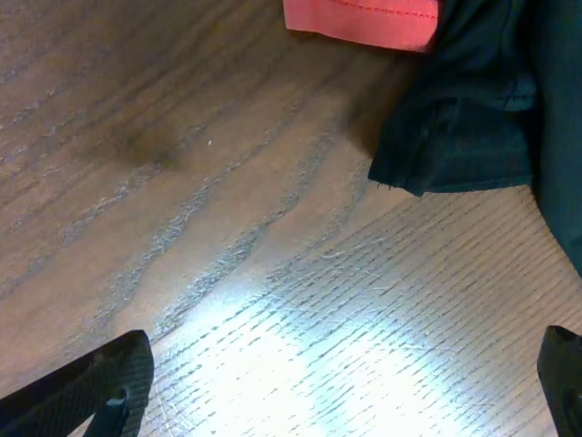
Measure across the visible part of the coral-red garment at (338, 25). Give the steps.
Real size ≈ 5.4 cm
Edge pixels: (286, 25), (435, 25)
Apparent size = 435 - 286 = 149 px
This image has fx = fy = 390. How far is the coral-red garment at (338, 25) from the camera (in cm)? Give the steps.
Distance from the camera = focal length × real size / apparent size = 390 × 5.4 / 149 = 14.1 cm
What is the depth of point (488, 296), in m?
0.19
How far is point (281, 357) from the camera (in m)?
0.17
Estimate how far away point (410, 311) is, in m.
0.18
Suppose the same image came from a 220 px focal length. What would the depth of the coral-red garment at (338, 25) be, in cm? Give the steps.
Distance from the camera = focal length × real size / apparent size = 220 × 5.4 / 149 = 8.0 cm
